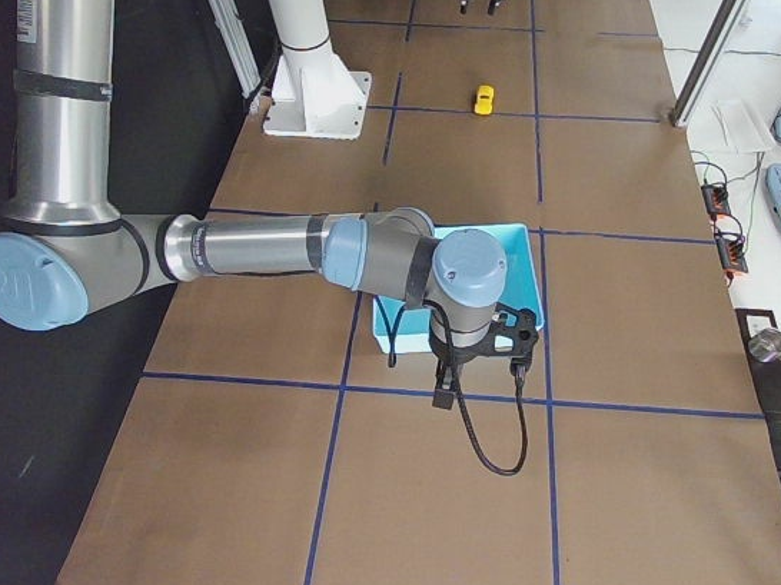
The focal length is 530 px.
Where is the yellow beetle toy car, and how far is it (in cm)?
(485, 93), 146.4 cm
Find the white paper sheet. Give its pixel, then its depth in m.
(743, 132), 1.563 m
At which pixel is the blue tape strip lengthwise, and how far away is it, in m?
(534, 27), 1.708 m
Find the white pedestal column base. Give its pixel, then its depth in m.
(313, 90), 1.371 m
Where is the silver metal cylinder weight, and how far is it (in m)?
(767, 345), 1.086 m
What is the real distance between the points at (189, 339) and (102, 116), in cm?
60.8
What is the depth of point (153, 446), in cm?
96.1
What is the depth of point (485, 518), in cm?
89.3
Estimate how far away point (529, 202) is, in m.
1.291
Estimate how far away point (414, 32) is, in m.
1.691
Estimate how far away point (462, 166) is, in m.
1.356
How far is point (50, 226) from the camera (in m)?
0.571
